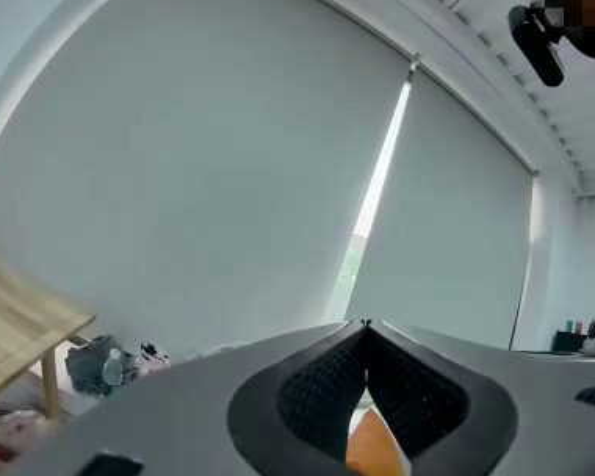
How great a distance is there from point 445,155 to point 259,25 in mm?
1335

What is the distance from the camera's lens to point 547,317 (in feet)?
4.106

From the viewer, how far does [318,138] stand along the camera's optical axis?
106.4cm

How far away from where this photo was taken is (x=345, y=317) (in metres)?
1.074

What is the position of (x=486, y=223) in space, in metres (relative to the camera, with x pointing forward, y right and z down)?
(1.324, 1.315, -0.072)

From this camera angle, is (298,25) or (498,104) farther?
(498,104)

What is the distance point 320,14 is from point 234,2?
499mm

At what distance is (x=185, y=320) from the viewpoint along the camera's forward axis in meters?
0.955

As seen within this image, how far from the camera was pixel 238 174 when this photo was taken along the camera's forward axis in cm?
98.6

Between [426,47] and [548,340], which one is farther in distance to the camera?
[548,340]

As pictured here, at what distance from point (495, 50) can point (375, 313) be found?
2005mm

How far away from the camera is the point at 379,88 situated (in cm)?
113.8

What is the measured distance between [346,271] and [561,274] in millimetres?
2151

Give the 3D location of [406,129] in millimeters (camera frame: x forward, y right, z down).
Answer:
(1161, 606, -627)

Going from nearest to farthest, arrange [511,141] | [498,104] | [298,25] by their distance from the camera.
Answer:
[298,25] → [498,104] → [511,141]

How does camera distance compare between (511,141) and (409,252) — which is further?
(511,141)

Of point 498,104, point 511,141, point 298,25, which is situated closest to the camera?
point 298,25

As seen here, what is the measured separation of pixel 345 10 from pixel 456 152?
1190mm

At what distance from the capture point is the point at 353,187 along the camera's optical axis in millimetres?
1112

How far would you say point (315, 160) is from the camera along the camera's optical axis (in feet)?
3.490

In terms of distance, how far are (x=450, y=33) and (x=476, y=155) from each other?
2.925 feet

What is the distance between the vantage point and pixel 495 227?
53.16 inches

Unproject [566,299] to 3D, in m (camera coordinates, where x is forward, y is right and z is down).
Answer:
(1.369, 2.522, 0.743)
